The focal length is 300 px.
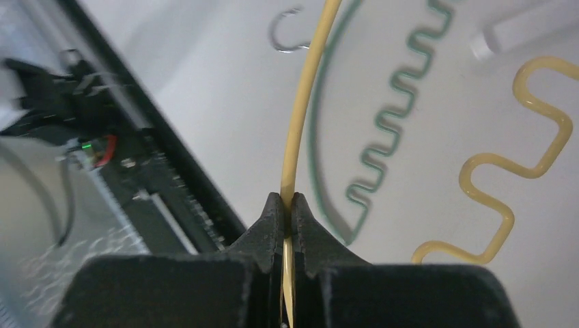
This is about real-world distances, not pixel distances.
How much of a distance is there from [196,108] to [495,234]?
406 mm

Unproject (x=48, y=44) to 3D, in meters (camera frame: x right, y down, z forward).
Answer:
(-0.407, -0.199, 0.486)

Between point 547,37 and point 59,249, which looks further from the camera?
point 59,249

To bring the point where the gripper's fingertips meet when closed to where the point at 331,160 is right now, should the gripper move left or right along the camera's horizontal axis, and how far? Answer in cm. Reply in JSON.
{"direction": "right", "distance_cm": 5.1}

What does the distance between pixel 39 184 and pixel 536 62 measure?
0.75 meters

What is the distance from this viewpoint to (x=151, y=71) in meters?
0.44

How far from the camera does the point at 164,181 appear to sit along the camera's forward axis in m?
0.44

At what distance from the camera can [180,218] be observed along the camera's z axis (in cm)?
43.6

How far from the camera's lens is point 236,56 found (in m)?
0.40

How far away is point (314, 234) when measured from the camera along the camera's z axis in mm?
92

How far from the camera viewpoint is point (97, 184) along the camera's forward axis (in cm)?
47.4

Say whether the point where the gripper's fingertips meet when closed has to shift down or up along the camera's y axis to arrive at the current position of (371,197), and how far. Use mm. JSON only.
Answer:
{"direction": "down", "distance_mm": 24}

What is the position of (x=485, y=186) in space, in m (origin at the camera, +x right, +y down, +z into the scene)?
(0.216, 0.025, 0.325)

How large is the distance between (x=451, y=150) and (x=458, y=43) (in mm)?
119

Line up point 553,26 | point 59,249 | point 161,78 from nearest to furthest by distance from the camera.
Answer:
1. point 553,26
2. point 161,78
3. point 59,249

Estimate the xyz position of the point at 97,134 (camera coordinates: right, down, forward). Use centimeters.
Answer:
(-28.7, -4.4, 43.2)

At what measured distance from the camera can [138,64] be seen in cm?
44.4

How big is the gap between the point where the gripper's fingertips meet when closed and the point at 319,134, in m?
0.23

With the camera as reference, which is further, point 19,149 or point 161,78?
point 19,149

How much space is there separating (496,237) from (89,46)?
2.067 ft

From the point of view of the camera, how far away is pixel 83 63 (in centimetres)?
46.8

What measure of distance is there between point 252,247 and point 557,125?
369 millimetres

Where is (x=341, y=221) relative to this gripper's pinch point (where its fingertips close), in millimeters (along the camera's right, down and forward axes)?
(64, 56, 222)

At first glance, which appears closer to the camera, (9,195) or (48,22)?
(48,22)

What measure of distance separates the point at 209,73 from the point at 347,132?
0.687 ft

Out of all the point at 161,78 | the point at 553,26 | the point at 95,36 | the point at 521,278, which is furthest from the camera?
the point at 95,36

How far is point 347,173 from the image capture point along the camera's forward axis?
36.6 cm
